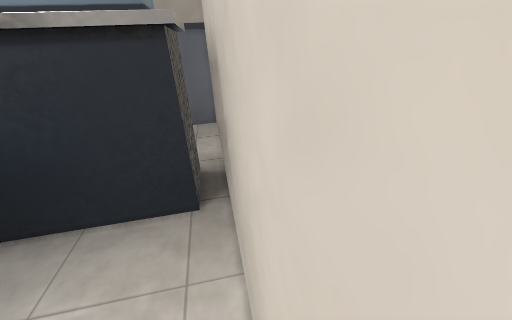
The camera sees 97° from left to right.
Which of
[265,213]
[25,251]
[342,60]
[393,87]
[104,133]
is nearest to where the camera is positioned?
[393,87]

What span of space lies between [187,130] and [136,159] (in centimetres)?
31.3

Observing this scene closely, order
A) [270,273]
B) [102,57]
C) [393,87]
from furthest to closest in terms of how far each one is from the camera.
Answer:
1. [102,57]
2. [270,273]
3. [393,87]

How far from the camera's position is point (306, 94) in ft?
0.39

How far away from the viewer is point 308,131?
0.403ft

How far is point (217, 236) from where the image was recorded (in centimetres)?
122.7

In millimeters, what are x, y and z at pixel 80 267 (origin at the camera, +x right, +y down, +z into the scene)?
(-834, 511, 1088)

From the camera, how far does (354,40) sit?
76 millimetres

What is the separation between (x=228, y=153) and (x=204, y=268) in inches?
21.38

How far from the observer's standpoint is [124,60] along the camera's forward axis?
1.00 meters

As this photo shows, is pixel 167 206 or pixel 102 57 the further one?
pixel 167 206

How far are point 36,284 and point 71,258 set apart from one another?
0.15 meters

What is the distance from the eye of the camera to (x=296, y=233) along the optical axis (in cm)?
16.8

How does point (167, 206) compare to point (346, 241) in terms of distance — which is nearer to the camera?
point (346, 241)

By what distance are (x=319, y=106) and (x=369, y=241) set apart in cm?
6.0

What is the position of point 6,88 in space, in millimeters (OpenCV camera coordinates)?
(-1047, -300, 960)

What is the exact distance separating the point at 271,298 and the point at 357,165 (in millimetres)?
315

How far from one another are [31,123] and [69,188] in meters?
0.36

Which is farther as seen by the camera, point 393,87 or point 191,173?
point 191,173

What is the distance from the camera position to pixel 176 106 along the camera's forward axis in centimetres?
113.1

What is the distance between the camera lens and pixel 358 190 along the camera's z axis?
8.5 centimetres

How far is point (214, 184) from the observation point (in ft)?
5.53

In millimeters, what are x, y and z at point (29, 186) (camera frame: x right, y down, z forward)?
(-1142, 134, 1155)
